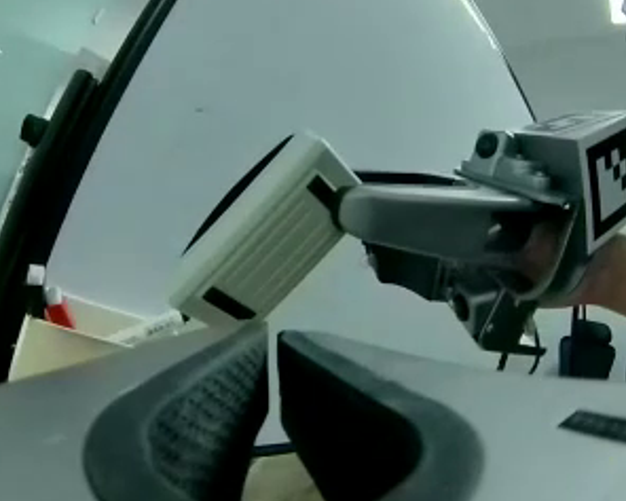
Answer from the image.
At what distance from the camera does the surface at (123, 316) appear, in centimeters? about 24.2 cm
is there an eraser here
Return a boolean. true
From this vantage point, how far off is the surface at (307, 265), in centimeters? about 16.7 cm
